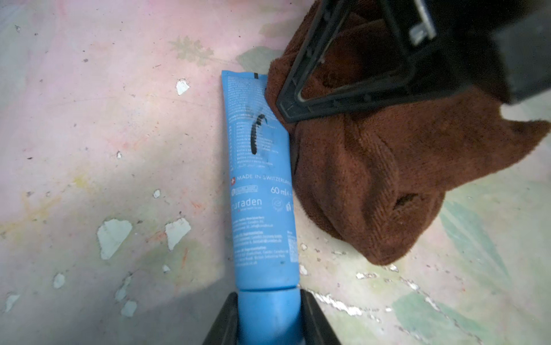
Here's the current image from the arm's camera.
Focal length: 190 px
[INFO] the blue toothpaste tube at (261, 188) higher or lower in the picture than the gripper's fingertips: higher
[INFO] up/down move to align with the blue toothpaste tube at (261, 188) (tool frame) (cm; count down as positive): -4.3
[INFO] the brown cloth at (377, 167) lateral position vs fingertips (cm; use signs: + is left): -4.9
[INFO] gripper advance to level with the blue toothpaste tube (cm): 2.2
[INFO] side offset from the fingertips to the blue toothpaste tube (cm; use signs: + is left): 0.4
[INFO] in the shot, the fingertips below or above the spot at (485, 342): above
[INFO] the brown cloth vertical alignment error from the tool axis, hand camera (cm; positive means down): -5.4
